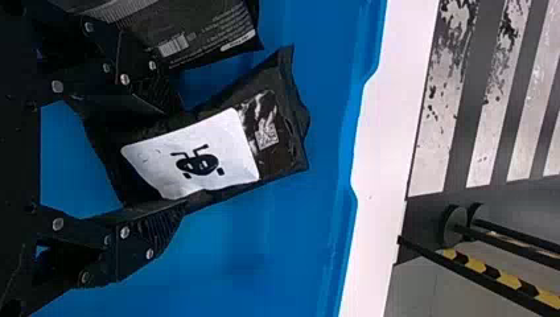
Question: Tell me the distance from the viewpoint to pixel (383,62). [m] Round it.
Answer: 0.30

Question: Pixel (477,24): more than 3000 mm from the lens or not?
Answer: no

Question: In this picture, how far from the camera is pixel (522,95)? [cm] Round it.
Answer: 233

